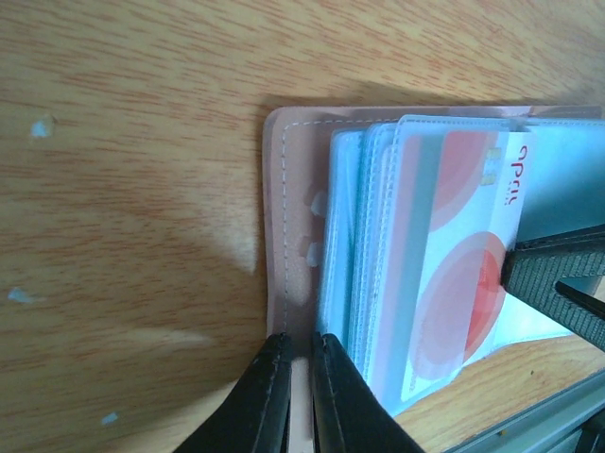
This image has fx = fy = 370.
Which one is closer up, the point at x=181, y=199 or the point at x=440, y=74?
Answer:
The point at x=181, y=199.
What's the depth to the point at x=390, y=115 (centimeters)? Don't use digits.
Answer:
Ten centimetres.
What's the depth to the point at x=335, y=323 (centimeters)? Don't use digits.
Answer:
Ten centimetres.
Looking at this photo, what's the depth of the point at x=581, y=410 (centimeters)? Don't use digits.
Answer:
Twenty-nine centimetres.
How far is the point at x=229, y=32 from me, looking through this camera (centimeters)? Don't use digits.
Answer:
Seven centimetres.
